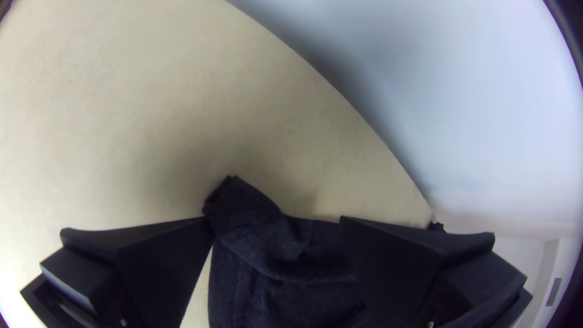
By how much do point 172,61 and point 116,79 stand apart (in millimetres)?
33

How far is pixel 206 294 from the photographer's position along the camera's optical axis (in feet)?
0.363

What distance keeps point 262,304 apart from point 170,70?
0.537 ft

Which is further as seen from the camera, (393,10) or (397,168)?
(397,168)

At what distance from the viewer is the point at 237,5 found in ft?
0.370

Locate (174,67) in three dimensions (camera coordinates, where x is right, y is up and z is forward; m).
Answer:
(-0.056, 0.055, 0.095)

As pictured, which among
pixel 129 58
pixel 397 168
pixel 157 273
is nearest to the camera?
pixel 157 273

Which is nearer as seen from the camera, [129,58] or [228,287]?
[129,58]

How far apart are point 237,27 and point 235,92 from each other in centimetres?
4.7

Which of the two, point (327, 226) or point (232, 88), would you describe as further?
point (327, 226)

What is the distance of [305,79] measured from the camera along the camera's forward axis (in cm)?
15.0

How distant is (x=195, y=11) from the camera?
0.315 ft

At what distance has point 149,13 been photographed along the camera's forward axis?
79 millimetres

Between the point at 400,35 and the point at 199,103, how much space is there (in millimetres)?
232

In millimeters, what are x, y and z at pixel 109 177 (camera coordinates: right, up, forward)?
(-83, -5, 80)

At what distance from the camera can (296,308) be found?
0.515ft

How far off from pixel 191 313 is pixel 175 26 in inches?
7.07

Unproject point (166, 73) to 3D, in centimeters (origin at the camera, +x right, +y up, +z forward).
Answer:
(-5.9, 5.0, 9.3)

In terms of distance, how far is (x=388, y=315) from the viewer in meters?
0.057

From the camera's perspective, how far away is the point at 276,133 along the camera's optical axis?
13.7 cm

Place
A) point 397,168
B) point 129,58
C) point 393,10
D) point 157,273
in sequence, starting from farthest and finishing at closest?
point 397,168 → point 393,10 → point 129,58 → point 157,273

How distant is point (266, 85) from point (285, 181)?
0.066 m

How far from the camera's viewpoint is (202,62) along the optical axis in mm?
104
